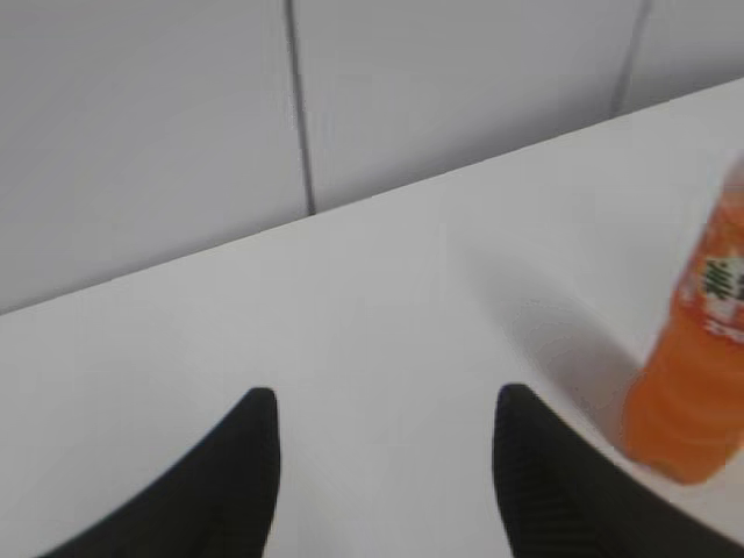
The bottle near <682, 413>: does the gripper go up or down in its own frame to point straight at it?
down
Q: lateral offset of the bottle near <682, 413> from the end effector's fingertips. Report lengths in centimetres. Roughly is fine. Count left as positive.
-15
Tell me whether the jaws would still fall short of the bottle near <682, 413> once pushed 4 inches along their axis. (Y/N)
Y.
